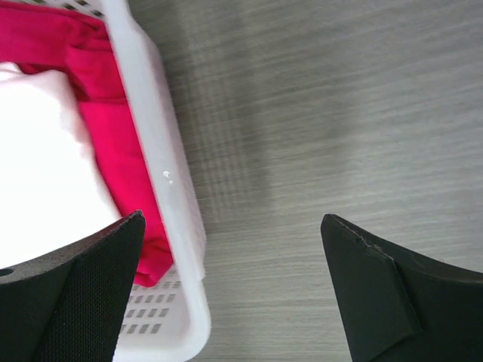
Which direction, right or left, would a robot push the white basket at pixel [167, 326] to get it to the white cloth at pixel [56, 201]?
left
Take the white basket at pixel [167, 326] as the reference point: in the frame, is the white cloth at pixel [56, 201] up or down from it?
up
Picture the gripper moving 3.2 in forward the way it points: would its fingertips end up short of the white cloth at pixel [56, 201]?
no
